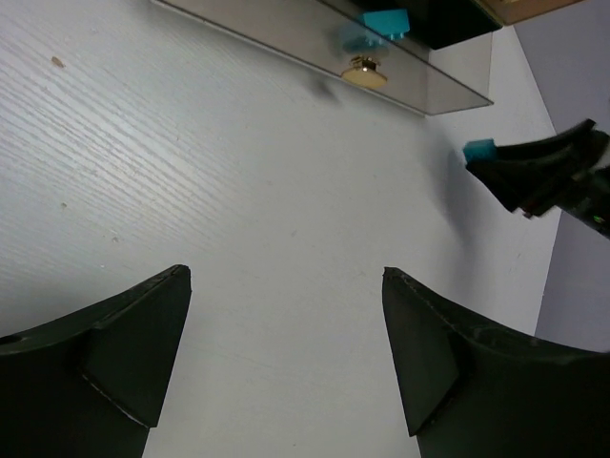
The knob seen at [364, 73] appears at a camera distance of 297 millimetres.
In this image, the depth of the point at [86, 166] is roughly 219 millimetres.
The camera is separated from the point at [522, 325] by 686 millimetres.
